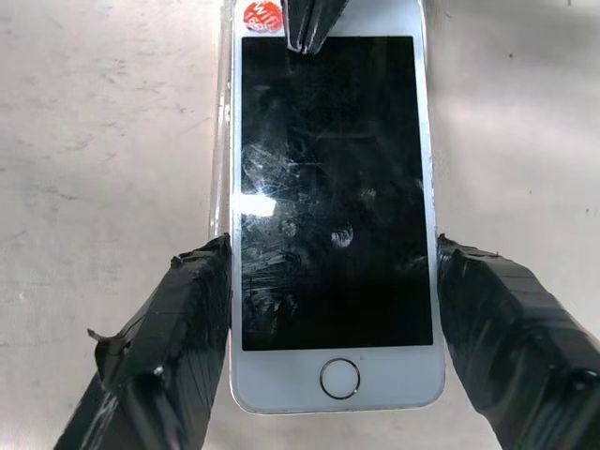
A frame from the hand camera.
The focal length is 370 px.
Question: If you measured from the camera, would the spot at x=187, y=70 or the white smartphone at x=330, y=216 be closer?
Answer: white smartphone at x=330, y=216

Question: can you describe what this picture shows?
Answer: A white smartphone with a dark, smudged screen and a round home button sits between black gripper fingers over a pale, scuffed surface.

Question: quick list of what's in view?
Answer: white smartphone, red round sticker, black gripper fingers, pale surface

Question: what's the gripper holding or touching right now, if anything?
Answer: a white smartphone

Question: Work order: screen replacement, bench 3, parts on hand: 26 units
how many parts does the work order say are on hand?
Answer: The work order lists 26 units on hand.

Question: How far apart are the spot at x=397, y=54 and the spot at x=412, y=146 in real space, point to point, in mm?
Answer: 26

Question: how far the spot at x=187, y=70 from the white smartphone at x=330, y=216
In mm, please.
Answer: 69

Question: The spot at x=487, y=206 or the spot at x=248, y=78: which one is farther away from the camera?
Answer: spot at x=487, y=206

